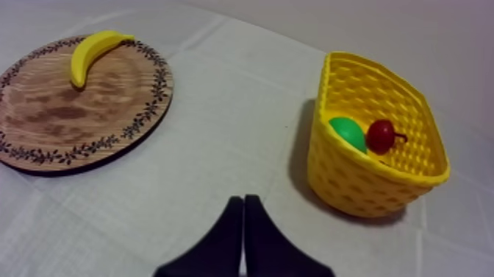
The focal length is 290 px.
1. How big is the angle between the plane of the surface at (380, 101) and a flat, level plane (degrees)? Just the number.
83
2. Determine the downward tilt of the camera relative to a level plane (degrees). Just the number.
46
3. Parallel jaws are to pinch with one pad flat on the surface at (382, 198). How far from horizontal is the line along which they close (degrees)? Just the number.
7
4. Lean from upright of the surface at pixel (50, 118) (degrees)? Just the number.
89
